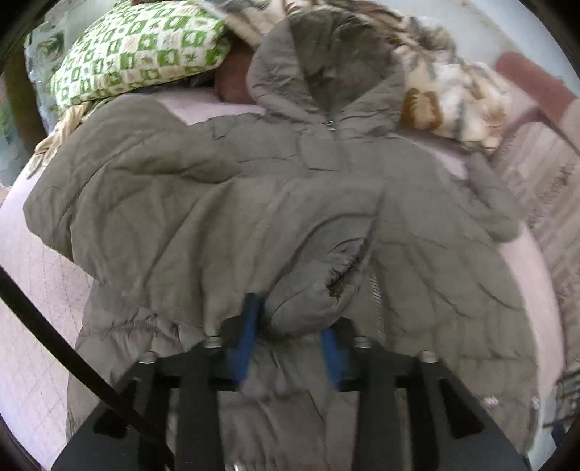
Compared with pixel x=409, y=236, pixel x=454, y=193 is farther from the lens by 6 cm.
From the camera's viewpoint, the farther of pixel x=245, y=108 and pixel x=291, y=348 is pixel x=245, y=108.
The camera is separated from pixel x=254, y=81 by 28 cm.
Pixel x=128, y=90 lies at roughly 31 cm from the camera.
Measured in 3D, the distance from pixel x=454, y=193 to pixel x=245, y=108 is 42 cm.
